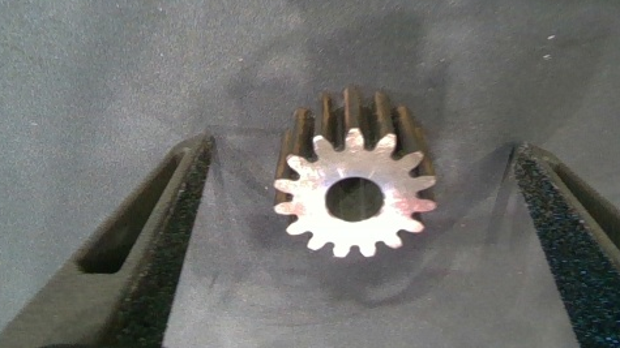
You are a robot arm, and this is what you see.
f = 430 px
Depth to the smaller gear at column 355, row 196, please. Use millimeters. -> approx. 113 mm
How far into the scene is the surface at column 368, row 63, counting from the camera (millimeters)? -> approx. 111 mm
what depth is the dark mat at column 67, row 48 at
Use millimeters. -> approx. 113 mm
